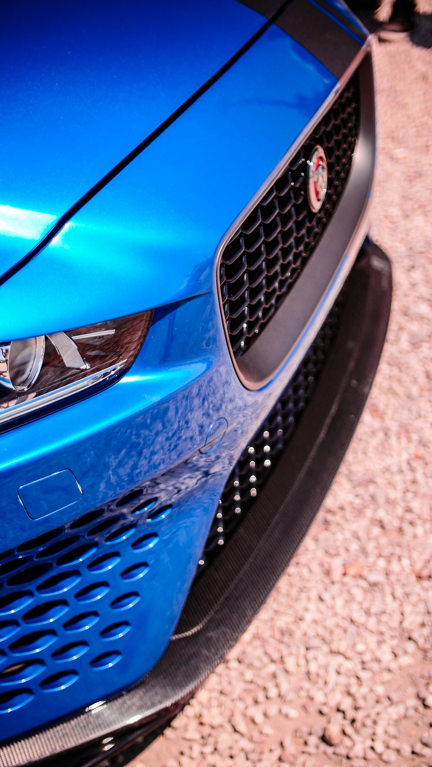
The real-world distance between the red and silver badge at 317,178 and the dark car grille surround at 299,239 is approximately 8.5 centimeters.
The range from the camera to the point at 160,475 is 96.3 centimeters.
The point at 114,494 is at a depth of 92.1 centimeters.
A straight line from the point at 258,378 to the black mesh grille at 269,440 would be 23.7 centimeters long.
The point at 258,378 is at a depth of 106.3 centimeters.
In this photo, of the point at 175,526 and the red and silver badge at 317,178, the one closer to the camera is the point at 175,526.
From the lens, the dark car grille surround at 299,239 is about 118.9 centimeters away.
